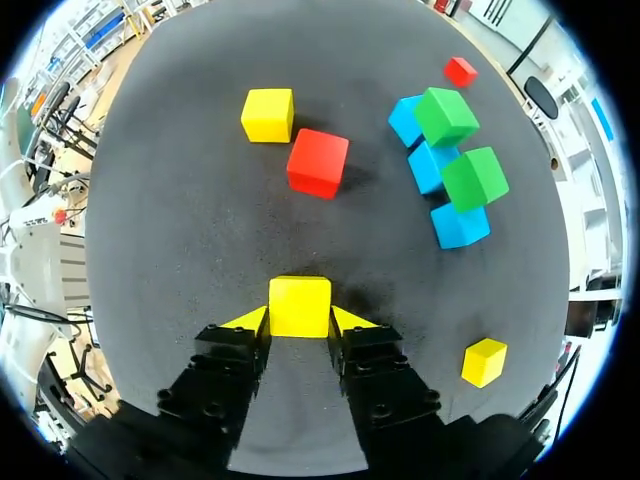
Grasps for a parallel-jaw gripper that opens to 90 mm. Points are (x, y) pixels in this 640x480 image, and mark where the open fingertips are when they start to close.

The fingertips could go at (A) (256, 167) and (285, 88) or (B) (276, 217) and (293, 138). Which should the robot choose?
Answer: A

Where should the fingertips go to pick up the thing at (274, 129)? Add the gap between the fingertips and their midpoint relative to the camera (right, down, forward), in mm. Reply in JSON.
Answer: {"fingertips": [[237, 124], [307, 123]], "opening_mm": 53, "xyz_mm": [-25, -81, 140]}

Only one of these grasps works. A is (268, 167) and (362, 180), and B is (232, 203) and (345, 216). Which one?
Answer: A

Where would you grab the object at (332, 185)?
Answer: [[278, 161], [356, 181]]

